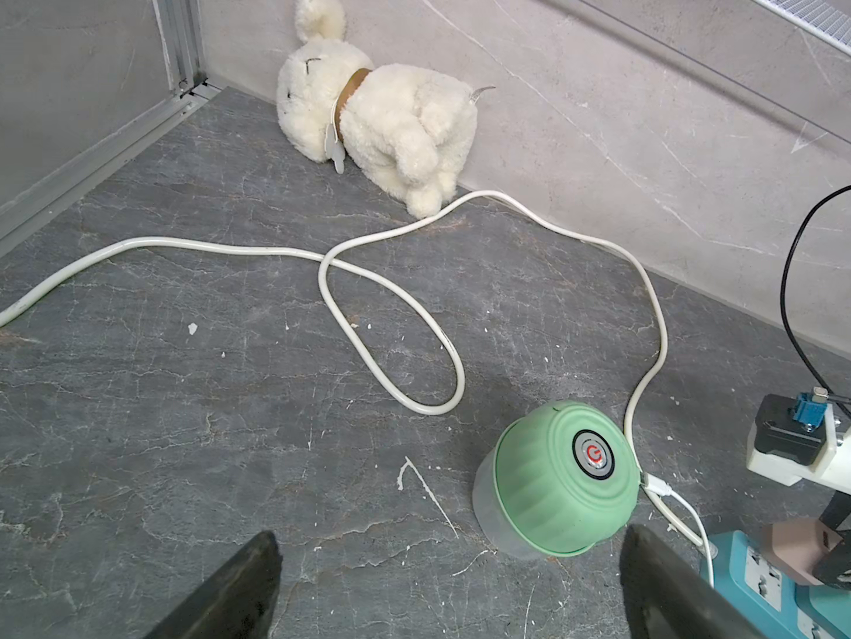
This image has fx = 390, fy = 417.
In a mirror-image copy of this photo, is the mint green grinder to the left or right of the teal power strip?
right

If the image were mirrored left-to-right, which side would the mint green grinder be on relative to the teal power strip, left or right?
right

